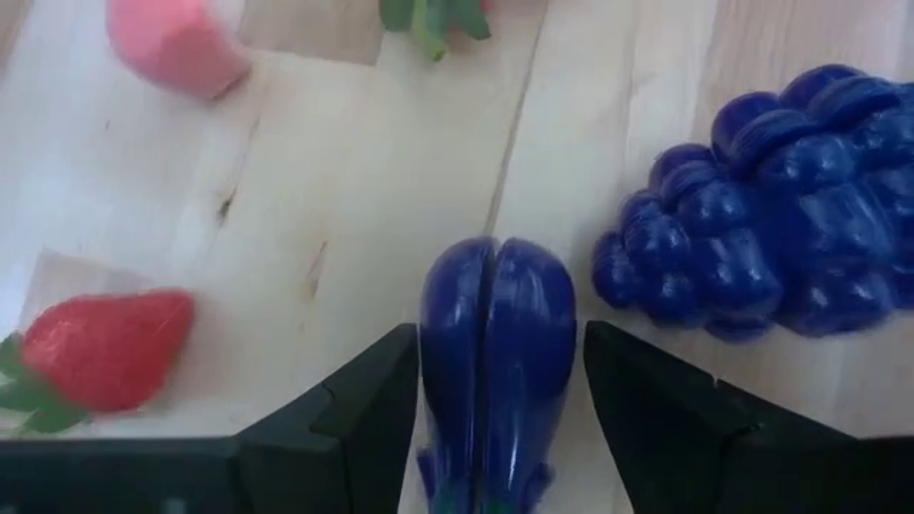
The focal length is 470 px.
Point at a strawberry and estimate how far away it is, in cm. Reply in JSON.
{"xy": [87, 364], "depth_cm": 10.6}
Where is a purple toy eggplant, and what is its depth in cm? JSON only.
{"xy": [496, 326], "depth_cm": 9.2}
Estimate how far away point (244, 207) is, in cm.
13.3
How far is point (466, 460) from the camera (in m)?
0.09
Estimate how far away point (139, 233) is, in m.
0.14
